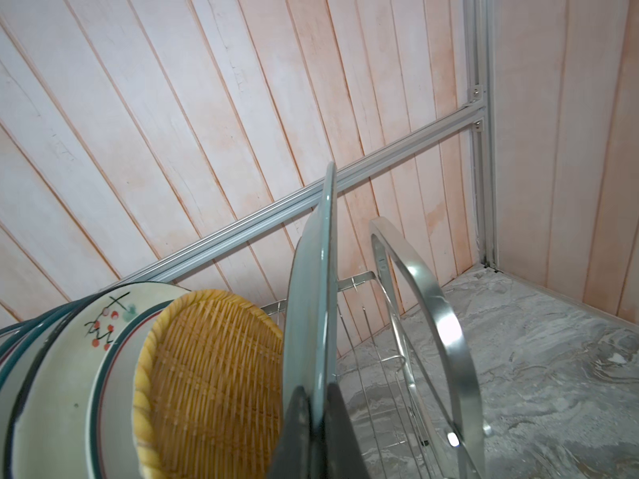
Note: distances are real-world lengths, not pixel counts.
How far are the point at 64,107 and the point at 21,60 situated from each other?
0.058 metres

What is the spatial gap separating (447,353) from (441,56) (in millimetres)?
595

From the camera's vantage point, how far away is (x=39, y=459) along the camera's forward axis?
12.4cm

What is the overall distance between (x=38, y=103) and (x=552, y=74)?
0.798 meters

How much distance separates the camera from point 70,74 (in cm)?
35.7

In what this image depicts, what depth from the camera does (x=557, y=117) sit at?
1.667ft

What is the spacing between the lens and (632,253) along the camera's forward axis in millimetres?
493

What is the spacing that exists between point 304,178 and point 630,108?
1.711 feet

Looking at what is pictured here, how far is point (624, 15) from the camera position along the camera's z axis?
0.395 metres

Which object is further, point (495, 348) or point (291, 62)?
point (495, 348)

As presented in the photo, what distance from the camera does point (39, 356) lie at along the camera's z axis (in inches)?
5.78

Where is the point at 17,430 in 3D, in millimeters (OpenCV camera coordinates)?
(-145, 86, 124)

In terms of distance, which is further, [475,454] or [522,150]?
[522,150]

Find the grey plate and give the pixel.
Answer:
(310, 290)

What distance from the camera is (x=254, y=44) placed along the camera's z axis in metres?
0.429

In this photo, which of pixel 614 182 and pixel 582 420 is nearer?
pixel 582 420

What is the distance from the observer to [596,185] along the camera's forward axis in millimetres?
497

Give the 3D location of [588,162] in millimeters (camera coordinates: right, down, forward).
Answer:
(485, -129, 494)
